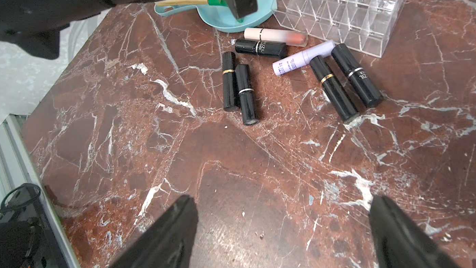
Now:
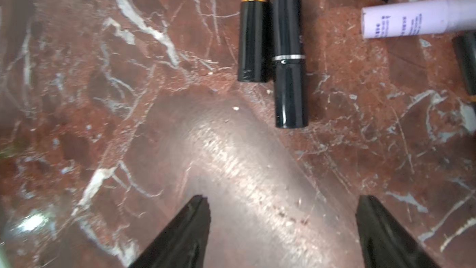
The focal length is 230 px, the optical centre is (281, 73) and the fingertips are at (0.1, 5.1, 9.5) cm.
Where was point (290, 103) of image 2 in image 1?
[248, 110]
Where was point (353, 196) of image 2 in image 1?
[286, 150]
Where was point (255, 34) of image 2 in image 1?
[230, 87]
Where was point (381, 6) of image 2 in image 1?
[279, 60]
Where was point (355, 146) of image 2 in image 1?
[283, 125]
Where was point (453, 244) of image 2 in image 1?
[333, 156]
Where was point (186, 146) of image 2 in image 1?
[201, 156]
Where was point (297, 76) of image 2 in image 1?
[249, 97]
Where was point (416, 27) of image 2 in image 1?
[293, 64]
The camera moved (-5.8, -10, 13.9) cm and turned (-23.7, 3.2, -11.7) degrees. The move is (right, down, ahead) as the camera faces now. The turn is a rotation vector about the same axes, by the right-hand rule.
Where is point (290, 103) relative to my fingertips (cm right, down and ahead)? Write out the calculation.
Match in image 1: (248, 110)
Lens distortion: small
With the camera's turn undone = (248, 110) rotated by (23.7, -3.2, 11.7) degrees = (237, 5)
Parallax in y = 5 − 103 = -98 px
Pixels from centre = 5 − 73 = -68 px
Depth = (focal length × move down − pixels from centre × move ahead) ÷ parallax = (230 × (-10) − (-68) × 13.9) ÷ (-98) = (-2300 − (-945.2)) ÷ (-98) = -1354.8 ÷ (-98) = 13.8 cm
Right of the camera = (x − centre x) × depth ÷ focal length = (290 − 281) × 13.8 ÷ 230 = 0.5 cm
Down from the camera = (y − centre y) × depth ÷ focal length = (103 − 73) × 13.8 ÷ 230 = 1.8 cm
From the fingertips = (right, down, depth) − fingertips = (0.5, 1.8, 13.8) − (0.1, 5.1, 9.5) = (0.4, -3.3, 4.3) cm
Would closing now pinch that exact spot? no
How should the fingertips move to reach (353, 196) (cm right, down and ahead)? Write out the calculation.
Match in image 1: (286, 150)
Lens distortion: small
With the camera's turn undone = (286, 150) rotated by (23.7, -3.2, 11.7) degrees = (268, 51)
Parallax in y = 51 − 196 = -145 px
Pixels from centre = 51 − 73 = -22 px
Depth = (focal length × move down − pixels from centre × move ahead) ÷ parallax = (230 × (-10) − (-22) × 13.9) ÷ (-145) = (-2300 − (-305.8)) ÷ (-145) = -1994.2 ÷ (-145) = 13.8 cm
Right of the camera ≈ 4.3 cm
Down from the camera ≈ 6.8 cm
From the fingertips = (right, down, depth) − fingertips = (4.3, 6.8, 13.8) − (0.1, 5.1, 9.5) = (4.2, 1.7, 4.3) cm
Would closing now pinch that exact spot? no
